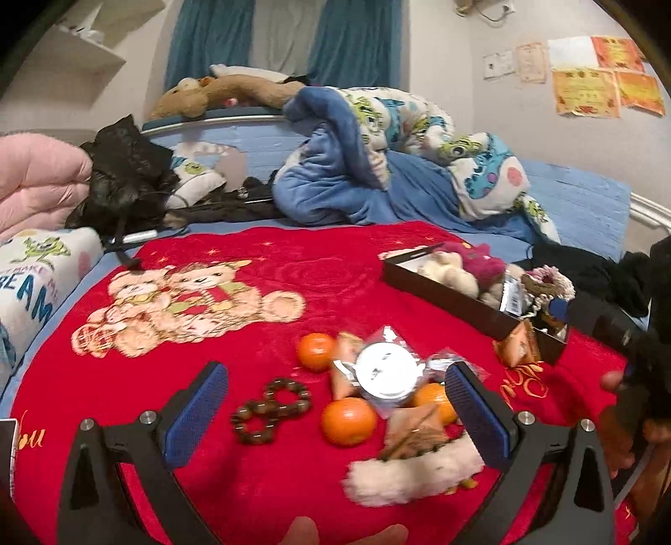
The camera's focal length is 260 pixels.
Give me the direct distance from the spot at pixel column 470, row 270 to the spot at pixel column 214, row 259. Answer in mm. Leave out the unit.
483
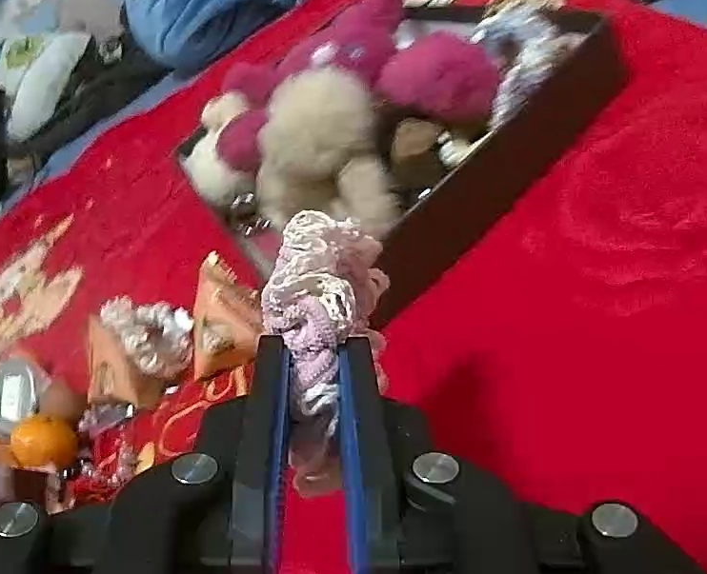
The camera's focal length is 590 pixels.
Give me the direct distance from the spot at pixel column 404, row 100 to the spot at pixel column 529, row 377. Answer in mm. Leave out the unit.
146
